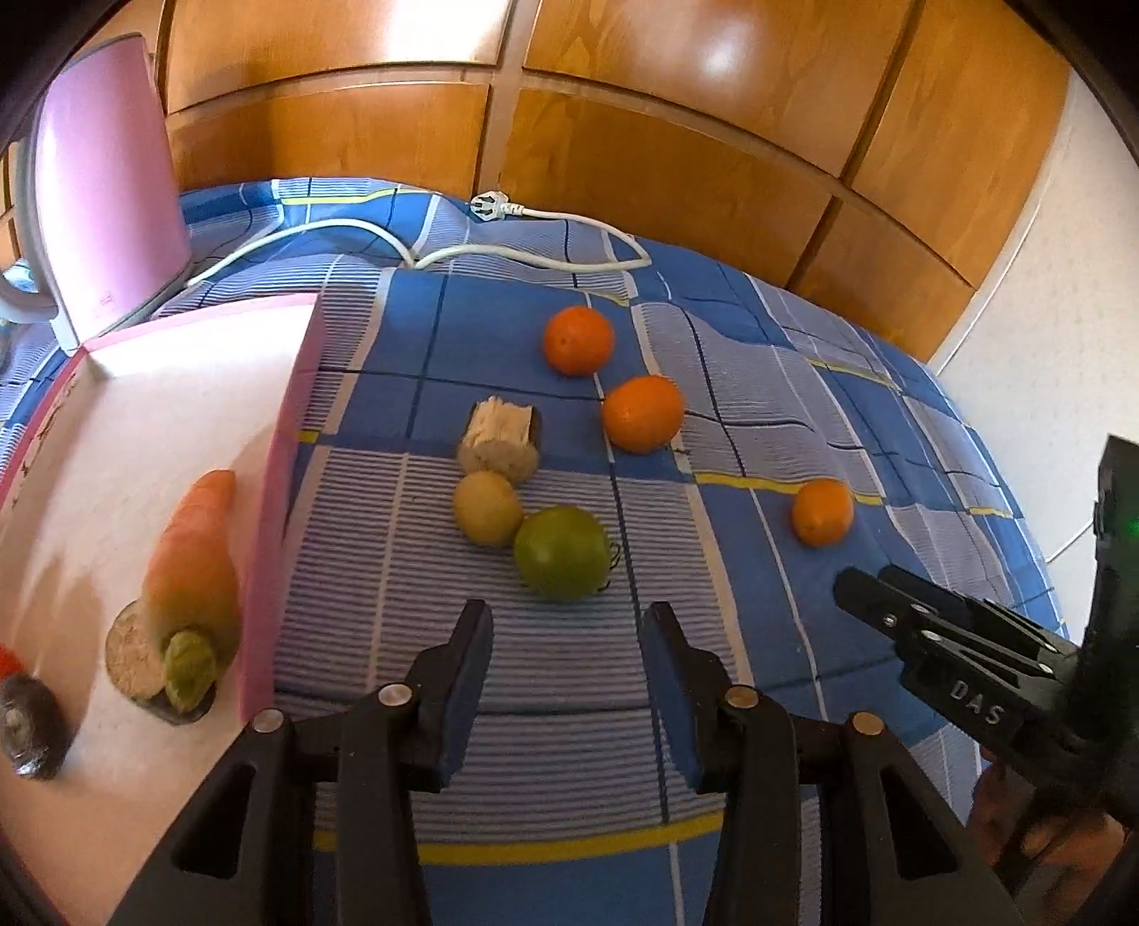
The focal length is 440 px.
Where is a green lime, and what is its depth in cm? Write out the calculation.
Position in the image: (559, 545)
Edge pixels: (551, 507), (574, 599)
Span in pixels = sqrt((574 - 551)^2 + (599 - 507)^2) = 95 px
True span: about 3.2 cm
Depth = focal length * true span / span in pixels = 440 * 3.2 / 95 = 14.8 cm
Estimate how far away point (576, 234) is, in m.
0.336
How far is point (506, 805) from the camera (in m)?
0.107
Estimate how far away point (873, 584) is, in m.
0.145
